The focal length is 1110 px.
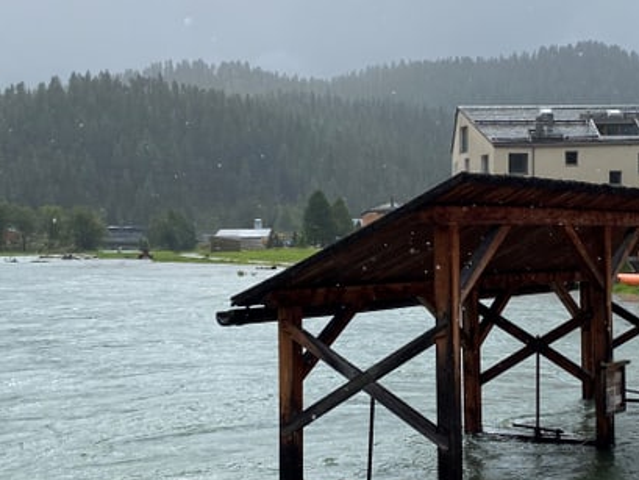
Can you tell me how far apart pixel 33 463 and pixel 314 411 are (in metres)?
5.02

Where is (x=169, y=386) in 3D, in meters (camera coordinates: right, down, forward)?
(-2.97, 2.94, 22.36)

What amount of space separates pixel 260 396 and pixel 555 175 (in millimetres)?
47689

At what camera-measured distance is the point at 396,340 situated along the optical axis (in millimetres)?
30640

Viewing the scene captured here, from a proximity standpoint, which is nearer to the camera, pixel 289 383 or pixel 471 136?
pixel 289 383

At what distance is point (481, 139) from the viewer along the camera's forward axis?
68047mm

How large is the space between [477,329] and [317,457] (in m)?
2.93

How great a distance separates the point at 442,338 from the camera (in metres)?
11.0

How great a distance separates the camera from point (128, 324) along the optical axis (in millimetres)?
38196

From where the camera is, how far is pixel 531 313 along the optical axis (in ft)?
122

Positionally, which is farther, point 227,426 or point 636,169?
point 636,169

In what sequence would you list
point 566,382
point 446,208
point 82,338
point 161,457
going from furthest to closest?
1. point 82,338
2. point 566,382
3. point 161,457
4. point 446,208

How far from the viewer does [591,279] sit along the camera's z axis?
49.8 ft

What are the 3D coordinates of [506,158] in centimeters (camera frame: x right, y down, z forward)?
(1128, -486, 6622)

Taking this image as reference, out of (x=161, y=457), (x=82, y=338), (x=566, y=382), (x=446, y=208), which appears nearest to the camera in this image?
(x=446, y=208)

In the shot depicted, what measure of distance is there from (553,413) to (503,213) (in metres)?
7.21

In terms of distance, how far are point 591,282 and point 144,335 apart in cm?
2092

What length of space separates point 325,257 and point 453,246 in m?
1.32

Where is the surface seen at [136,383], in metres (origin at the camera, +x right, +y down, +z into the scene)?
(-3.71, 2.95, 22.93)

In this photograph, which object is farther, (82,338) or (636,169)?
(636,169)

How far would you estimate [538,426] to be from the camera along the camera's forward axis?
50.3 ft

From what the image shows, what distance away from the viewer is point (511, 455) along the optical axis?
14.7 m

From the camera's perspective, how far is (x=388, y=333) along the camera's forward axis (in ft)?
107
